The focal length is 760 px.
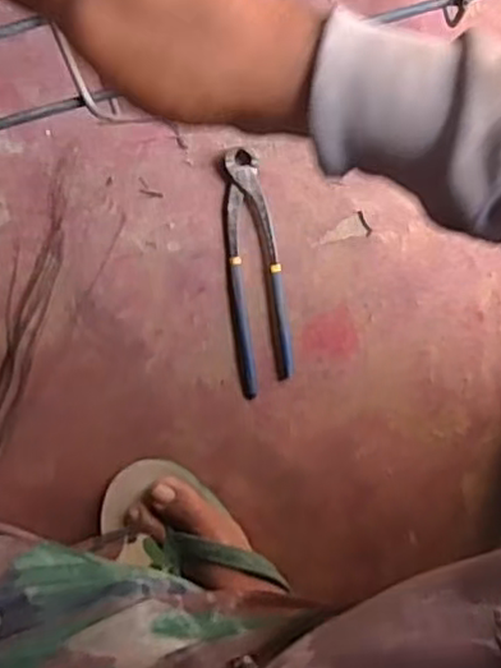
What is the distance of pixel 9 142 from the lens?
0.737 metres

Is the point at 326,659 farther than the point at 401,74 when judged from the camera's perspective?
Yes

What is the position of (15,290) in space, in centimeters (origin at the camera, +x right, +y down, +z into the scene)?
(-21.6, -4.5, 74.9)

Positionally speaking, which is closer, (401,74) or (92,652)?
(401,74)

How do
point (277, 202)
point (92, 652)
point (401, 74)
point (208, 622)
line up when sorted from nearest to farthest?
1. point (401, 74)
2. point (92, 652)
3. point (208, 622)
4. point (277, 202)

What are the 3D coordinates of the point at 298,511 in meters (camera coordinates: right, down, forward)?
(0.048, 0.163, 0.749)

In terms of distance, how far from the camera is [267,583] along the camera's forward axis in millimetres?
720

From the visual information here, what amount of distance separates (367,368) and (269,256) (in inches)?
5.52

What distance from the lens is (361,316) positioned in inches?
27.96

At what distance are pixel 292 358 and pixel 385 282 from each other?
112mm

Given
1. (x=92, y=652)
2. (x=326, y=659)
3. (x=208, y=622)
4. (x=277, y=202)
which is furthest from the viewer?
(x=277, y=202)

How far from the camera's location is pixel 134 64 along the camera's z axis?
251 millimetres

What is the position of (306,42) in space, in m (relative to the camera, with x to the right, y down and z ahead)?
(0.019, -0.102, 0.253)

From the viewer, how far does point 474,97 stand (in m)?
0.241

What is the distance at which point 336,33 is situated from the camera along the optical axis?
24.9cm

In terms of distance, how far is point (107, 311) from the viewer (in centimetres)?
73.9

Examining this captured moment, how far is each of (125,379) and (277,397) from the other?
14.2cm

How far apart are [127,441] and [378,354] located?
0.249 metres

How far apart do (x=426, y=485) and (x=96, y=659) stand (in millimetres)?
411

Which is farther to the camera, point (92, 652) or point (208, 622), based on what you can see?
point (208, 622)

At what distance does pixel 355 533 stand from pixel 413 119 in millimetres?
558

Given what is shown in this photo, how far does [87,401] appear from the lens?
2.468 feet

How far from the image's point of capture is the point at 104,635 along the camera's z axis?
40.3cm
